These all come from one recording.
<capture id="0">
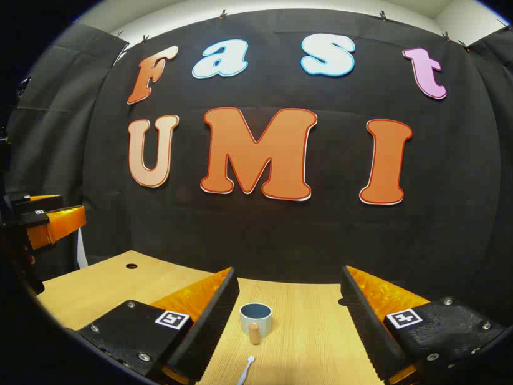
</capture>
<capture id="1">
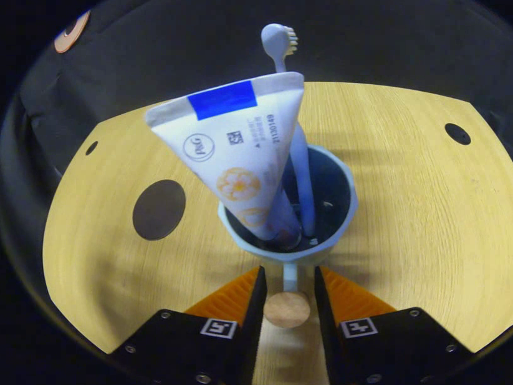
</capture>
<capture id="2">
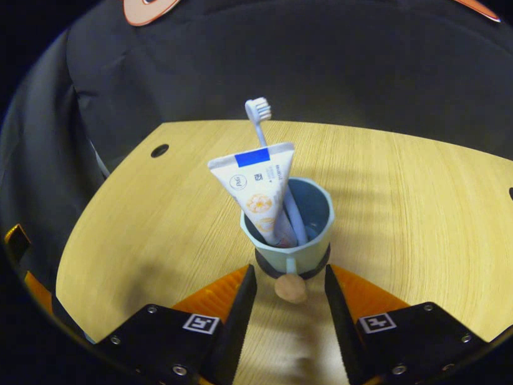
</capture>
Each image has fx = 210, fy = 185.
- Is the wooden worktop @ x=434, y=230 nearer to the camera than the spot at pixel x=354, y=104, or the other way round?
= wooden worktop @ x=434, y=230
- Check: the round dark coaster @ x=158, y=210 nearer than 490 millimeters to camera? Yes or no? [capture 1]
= Yes.
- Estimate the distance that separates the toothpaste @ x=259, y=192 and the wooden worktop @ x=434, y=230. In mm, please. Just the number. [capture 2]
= 261
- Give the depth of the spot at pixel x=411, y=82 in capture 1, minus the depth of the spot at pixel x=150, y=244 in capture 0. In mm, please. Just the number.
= -549
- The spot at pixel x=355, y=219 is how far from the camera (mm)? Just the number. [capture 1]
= 189
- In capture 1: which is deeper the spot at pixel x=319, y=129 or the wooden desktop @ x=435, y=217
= spot at pixel x=319, y=129
